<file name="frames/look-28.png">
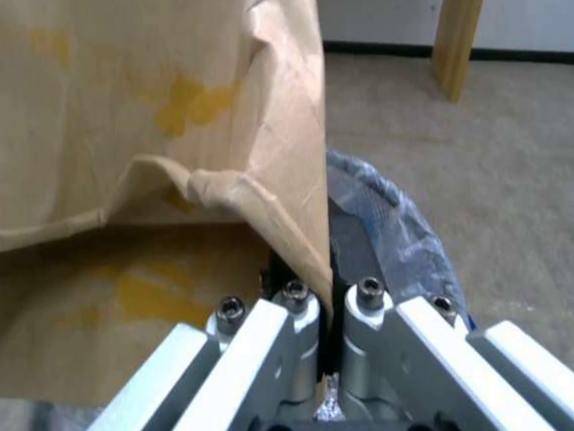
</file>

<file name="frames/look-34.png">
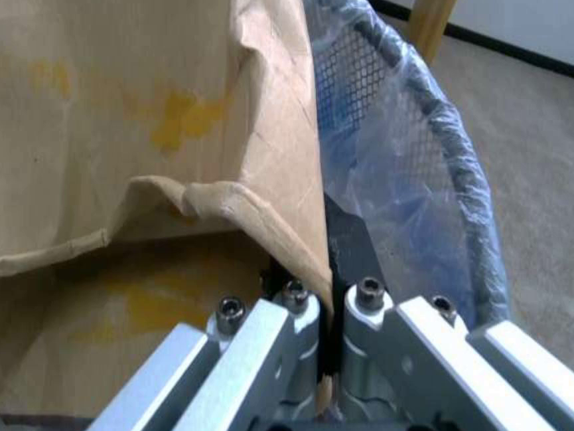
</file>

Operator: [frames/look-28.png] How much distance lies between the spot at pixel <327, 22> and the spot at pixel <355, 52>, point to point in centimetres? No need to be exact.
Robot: about 20 centimeters
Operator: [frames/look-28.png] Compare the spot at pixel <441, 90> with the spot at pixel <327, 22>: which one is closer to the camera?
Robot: the spot at pixel <441, 90>
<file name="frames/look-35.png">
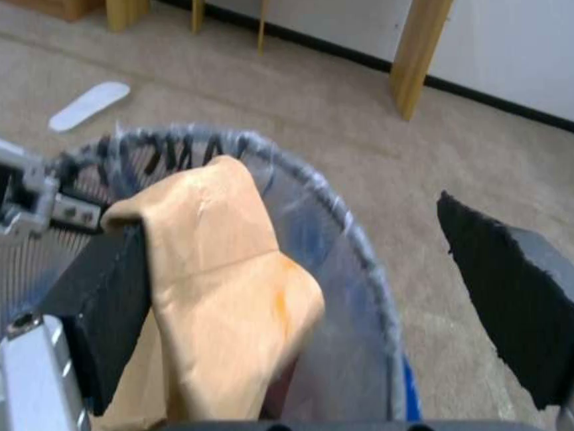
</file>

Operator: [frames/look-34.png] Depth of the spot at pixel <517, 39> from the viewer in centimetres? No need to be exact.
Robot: about 165 centimeters
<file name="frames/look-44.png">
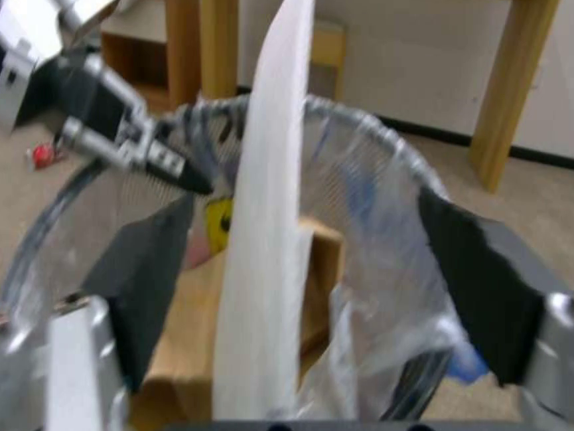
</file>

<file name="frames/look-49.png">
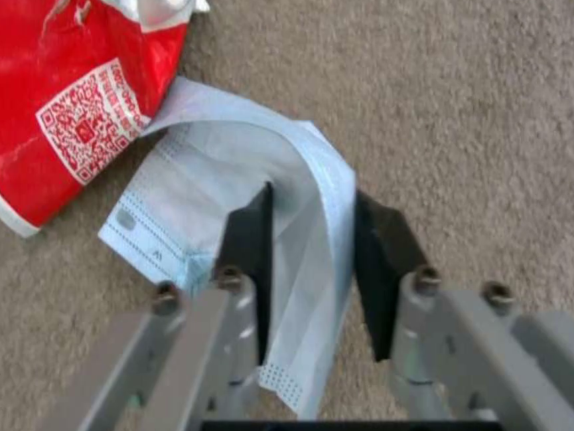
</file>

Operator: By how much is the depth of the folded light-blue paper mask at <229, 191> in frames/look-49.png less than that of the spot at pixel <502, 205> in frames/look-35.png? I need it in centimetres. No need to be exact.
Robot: 105 centimeters
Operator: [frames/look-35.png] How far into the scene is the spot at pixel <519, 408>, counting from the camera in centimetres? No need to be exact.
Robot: about 68 centimeters
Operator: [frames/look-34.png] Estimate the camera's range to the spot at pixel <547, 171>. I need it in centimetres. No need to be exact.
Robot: about 108 centimeters
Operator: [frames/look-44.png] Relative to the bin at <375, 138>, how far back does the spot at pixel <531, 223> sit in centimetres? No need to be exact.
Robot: about 98 centimeters
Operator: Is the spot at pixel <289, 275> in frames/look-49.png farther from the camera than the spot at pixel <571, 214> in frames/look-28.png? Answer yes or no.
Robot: no
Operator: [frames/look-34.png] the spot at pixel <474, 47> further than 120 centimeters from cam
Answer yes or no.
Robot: yes
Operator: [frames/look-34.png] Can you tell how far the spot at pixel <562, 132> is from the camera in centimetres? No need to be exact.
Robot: about 129 centimeters
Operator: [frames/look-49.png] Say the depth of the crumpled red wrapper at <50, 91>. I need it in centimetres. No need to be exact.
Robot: about 12 centimeters
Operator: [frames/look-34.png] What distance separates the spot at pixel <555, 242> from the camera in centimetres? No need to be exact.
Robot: about 86 centimeters
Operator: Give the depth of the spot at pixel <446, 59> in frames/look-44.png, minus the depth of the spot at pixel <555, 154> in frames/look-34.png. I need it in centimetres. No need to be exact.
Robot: 51 centimeters
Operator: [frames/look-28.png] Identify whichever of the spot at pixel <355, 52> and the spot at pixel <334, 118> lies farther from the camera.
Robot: the spot at pixel <355, 52>
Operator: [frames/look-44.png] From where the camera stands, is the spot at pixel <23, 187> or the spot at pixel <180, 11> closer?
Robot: the spot at pixel <23, 187>
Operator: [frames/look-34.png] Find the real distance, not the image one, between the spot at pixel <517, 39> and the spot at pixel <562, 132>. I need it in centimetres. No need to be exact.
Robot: about 57 centimeters
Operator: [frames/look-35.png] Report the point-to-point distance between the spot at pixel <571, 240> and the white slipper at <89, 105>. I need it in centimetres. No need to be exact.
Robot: about 166 centimeters
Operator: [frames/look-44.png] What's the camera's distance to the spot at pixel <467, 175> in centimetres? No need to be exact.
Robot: about 147 centimeters
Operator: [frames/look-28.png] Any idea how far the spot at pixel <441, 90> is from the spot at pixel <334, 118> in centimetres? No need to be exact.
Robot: about 56 centimeters
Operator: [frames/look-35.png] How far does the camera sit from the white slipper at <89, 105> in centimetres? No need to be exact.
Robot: about 100 centimeters
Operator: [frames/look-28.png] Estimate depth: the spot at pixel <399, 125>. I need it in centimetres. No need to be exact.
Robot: about 127 centimeters
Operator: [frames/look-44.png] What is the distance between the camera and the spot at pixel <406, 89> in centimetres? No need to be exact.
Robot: about 176 centimeters
